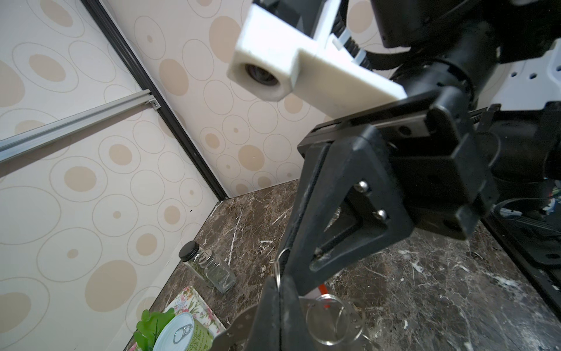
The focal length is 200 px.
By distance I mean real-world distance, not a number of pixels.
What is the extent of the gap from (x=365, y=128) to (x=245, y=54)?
67mm

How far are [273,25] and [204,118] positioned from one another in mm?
682

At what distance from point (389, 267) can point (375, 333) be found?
93 millimetres

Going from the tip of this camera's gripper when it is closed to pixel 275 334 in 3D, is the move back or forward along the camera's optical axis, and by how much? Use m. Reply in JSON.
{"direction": "back", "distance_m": 0.032}

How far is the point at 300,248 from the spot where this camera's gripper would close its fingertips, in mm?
22

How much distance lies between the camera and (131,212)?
0.55m

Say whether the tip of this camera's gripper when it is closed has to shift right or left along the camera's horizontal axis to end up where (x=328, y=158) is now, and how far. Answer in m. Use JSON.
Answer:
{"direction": "right", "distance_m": 0.029}

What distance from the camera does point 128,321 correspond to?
1.588 feet

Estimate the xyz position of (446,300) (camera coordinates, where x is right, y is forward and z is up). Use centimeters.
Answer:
(22.0, 25.5, -15.2)

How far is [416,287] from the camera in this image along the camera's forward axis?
28.0 cm

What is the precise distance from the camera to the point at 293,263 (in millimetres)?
103

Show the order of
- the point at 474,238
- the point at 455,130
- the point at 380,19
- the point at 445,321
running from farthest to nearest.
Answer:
the point at 474,238
the point at 445,321
the point at 380,19
the point at 455,130

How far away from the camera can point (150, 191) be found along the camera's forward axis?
60.7cm

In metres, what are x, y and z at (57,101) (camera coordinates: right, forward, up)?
(-0.519, 0.461, 0.163)

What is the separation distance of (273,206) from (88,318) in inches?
18.84

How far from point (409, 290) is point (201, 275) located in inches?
15.25

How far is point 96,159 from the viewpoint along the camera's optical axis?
0.50 metres

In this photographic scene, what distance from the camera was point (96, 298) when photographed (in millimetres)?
444

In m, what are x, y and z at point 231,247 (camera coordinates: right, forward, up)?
(-0.127, 0.534, -0.183)

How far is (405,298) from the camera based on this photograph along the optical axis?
276 mm

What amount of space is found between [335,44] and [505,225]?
363 millimetres

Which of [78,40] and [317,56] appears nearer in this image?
[317,56]

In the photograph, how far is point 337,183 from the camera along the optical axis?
0.10 meters

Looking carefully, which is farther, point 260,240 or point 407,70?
point 260,240

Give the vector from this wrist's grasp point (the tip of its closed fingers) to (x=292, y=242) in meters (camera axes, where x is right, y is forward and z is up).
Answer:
(0.009, 0.017, 0.016)

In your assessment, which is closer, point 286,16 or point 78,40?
point 286,16

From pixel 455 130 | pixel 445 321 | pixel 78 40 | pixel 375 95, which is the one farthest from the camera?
pixel 78 40
